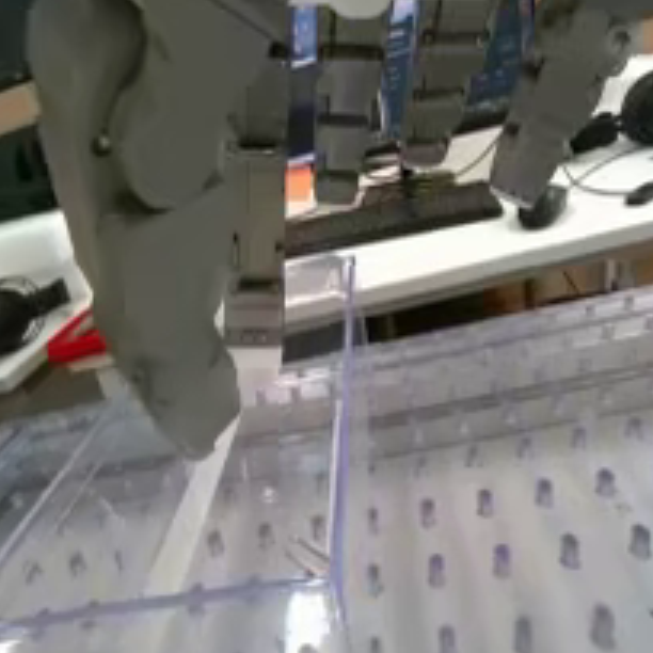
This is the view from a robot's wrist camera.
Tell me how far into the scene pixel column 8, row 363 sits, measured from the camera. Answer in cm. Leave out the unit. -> 71.4
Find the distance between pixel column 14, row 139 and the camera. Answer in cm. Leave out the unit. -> 98.5
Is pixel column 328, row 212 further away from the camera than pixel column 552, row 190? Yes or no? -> Yes
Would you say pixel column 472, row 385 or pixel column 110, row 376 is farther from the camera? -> pixel column 110, row 376
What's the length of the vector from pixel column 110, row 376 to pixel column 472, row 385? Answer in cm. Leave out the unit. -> 56.7
